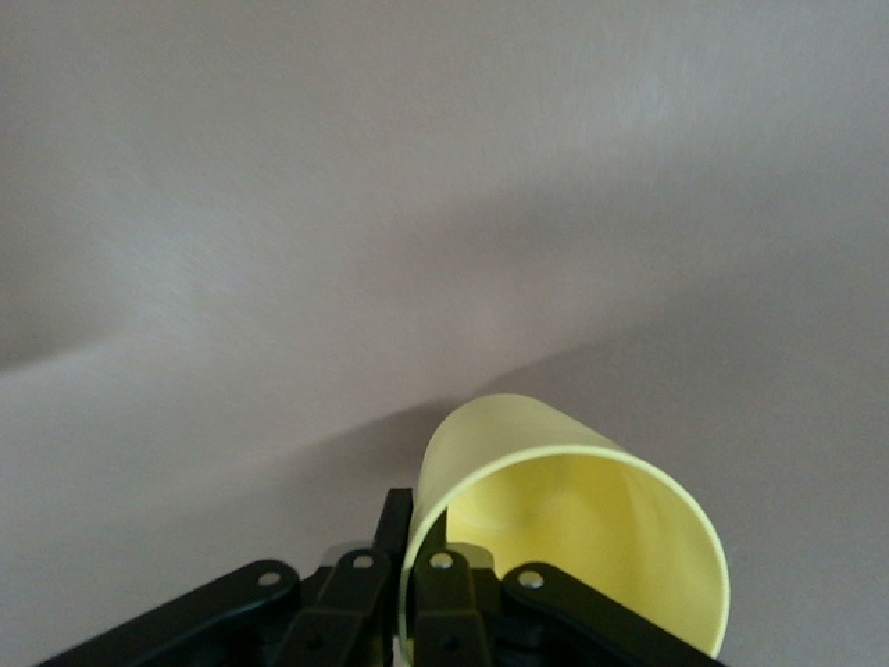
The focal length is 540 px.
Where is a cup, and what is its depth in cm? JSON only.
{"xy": [570, 507], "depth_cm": 19.8}
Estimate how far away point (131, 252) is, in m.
0.203
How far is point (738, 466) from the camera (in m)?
0.238
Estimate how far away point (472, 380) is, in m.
0.222
